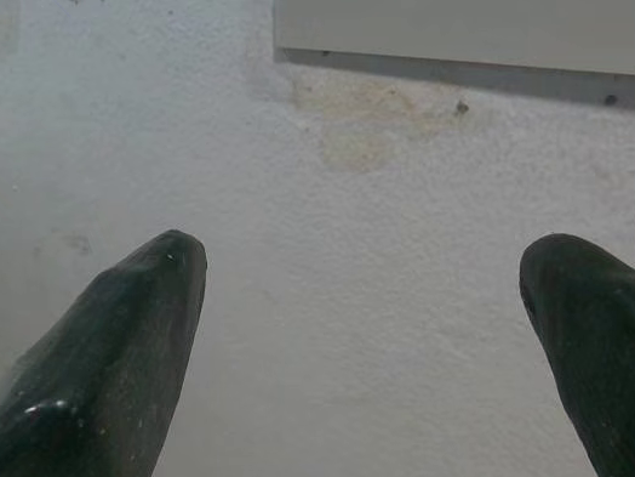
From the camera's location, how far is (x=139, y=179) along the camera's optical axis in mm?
332

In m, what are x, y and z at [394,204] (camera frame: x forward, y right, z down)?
(0.237, 0.037, -0.016)

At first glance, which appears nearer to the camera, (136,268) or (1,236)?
(136,268)

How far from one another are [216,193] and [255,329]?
0.10 m

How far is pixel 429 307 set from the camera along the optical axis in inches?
9.87

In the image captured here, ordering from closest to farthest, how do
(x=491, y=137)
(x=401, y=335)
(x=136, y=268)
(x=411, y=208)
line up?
(x=136, y=268) < (x=491, y=137) < (x=411, y=208) < (x=401, y=335)

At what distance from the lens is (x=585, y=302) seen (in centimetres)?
7.8

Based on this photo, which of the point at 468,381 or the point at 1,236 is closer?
the point at 468,381

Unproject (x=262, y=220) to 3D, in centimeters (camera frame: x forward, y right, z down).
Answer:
(28.8, -3.2, -1.1)

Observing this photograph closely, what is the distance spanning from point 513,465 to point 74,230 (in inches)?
14.17

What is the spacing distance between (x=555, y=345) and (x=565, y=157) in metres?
0.12

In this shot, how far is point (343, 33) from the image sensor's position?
21.5cm

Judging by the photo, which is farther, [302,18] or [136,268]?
[302,18]

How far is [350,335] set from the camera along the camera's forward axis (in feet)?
0.95

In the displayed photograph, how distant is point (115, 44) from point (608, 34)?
0.26 metres

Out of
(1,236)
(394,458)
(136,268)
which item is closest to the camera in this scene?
(136,268)

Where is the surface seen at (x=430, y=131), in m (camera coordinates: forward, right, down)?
(0.213, 0.050, -0.047)

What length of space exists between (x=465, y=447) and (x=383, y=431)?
0.05 metres

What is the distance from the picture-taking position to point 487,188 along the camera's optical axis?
0.687 ft

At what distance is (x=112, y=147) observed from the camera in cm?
33.5

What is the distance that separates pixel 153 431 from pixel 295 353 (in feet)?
0.83

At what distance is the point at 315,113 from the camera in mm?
241

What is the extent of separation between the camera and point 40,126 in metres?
0.37
